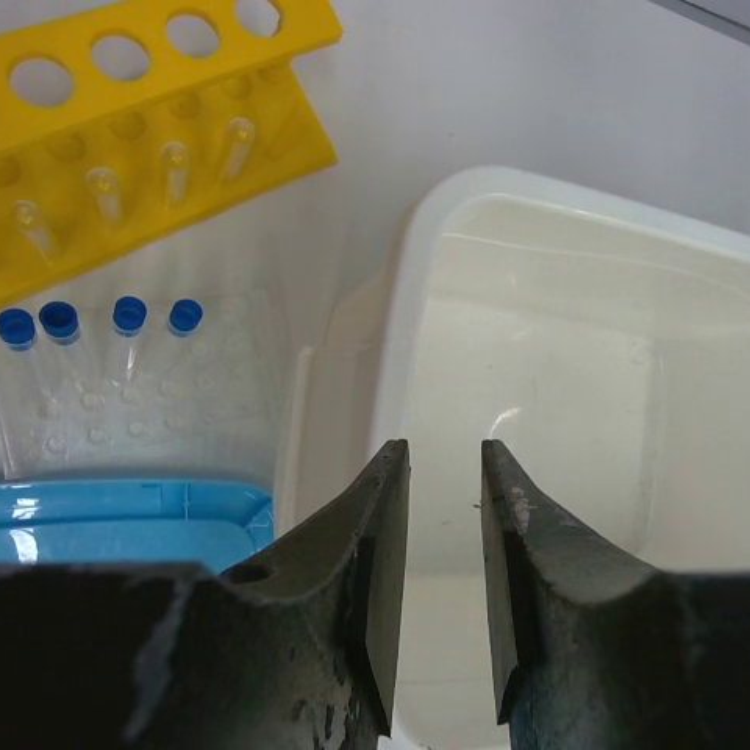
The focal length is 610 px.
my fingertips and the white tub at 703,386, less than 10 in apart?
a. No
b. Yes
a.
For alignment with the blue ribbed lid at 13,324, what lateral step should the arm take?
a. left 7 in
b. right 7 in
a.
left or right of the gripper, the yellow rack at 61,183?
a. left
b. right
a.
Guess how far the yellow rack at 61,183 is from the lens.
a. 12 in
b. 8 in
a.
